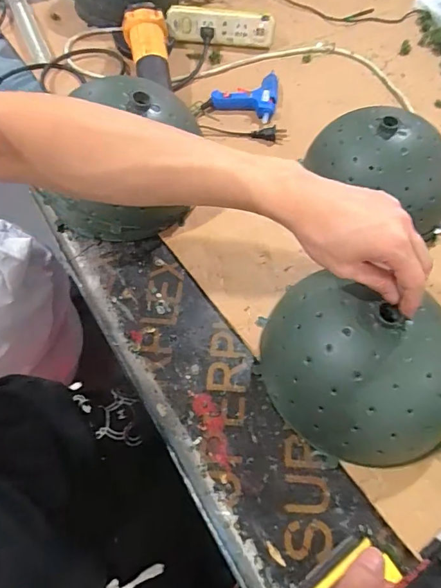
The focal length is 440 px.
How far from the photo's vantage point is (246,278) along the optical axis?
1.768 ft

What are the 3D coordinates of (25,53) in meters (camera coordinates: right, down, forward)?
(-0.371, -0.459, 0.792)

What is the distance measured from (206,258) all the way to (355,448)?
0.266m

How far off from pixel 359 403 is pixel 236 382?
0.134 m

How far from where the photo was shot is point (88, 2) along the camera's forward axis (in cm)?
79.0

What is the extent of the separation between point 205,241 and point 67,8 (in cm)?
68.2

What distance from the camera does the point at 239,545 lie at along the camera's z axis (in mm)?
408

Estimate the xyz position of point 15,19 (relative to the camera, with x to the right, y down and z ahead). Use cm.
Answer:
(-41.1, -55.0, 82.4)

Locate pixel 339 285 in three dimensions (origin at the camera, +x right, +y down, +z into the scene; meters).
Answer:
(0.118, -0.010, 0.429)

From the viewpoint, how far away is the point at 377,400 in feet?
1.279

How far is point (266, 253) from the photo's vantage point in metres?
0.556

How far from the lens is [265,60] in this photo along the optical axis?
78.4cm

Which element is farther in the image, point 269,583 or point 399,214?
point 269,583

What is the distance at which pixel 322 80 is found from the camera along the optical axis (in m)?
0.766

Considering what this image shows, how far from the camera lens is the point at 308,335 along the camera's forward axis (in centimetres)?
42.0

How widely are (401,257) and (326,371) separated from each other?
4.96 inches

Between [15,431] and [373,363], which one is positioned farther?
[15,431]

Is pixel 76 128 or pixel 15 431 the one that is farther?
pixel 15 431

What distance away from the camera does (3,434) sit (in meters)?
0.455

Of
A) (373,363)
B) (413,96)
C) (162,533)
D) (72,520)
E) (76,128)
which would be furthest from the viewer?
(413,96)

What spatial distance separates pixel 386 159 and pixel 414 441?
308mm

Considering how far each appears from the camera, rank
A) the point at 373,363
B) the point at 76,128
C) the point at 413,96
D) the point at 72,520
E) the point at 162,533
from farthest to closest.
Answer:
the point at 413,96 → the point at 162,533 → the point at 72,520 → the point at 373,363 → the point at 76,128

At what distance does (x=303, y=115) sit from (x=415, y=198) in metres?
0.301
